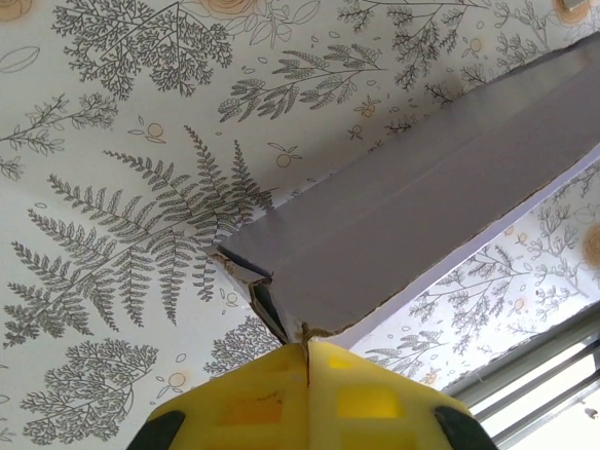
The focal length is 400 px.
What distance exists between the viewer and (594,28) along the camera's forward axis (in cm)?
30.5

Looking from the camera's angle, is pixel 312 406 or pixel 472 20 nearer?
pixel 312 406

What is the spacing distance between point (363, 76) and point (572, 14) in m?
0.187

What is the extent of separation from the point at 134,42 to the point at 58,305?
0.143 m

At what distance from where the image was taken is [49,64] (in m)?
0.193

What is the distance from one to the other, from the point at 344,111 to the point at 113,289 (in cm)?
16.9

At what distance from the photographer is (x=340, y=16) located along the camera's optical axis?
0.237 m

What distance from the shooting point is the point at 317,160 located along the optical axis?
246 mm

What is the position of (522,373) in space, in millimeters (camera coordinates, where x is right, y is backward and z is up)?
(187, -335, -125)

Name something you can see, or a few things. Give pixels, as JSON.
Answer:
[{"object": "paper box", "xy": [422, 207]}]

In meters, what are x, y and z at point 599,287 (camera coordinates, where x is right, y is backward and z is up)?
(0.266, -0.352, -0.055)

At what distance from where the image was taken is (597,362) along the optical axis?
367mm

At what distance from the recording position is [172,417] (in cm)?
6.3

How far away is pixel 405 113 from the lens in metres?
0.261

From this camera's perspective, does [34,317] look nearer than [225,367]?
Yes

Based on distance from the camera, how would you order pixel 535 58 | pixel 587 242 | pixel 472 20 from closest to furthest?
1. pixel 472 20
2. pixel 535 58
3. pixel 587 242

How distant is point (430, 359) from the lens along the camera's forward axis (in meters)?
0.299

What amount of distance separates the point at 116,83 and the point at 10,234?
0.092 m
